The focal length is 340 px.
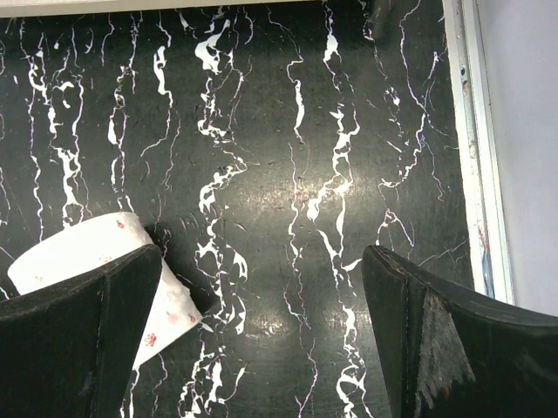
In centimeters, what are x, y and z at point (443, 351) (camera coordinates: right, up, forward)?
(3.8, -3.3, 7.9)

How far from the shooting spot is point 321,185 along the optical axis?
0.331m

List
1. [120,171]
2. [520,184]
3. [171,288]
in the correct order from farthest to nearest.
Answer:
[120,171]
[520,184]
[171,288]

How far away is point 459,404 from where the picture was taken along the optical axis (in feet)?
0.248

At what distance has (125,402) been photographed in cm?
33.9

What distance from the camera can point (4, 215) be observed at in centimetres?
36.7

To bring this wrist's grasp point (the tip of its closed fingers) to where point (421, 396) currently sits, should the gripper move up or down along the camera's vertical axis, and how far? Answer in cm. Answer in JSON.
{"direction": "down", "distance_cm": 3.3}

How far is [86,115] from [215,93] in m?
0.143

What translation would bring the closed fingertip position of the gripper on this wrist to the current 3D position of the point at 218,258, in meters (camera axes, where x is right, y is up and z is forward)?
(-0.052, -0.029, 0.189)

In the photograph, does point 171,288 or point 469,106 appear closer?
point 171,288

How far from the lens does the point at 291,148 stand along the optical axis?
337 millimetres

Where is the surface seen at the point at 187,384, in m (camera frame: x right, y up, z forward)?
(-0.090, -0.169, 0.334)

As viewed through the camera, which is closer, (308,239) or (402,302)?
(402,302)

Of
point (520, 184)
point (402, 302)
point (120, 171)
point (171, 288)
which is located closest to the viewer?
point (402, 302)

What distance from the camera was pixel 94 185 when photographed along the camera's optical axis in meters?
0.358

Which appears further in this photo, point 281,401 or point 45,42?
point 45,42

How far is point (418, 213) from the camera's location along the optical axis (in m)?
0.320

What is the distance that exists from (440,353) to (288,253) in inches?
9.93

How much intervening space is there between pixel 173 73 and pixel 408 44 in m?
0.237

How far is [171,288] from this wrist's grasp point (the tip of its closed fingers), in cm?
16.2

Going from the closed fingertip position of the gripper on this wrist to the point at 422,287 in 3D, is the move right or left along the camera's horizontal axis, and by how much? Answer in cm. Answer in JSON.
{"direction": "right", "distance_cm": 4.7}

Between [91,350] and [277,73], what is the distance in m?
0.311

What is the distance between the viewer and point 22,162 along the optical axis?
36.9cm

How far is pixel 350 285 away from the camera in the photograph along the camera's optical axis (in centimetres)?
32.3

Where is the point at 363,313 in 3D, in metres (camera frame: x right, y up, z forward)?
(0.078, -0.094, 0.320)

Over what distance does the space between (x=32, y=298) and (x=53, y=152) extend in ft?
1.133

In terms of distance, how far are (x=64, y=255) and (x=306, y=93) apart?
0.254m
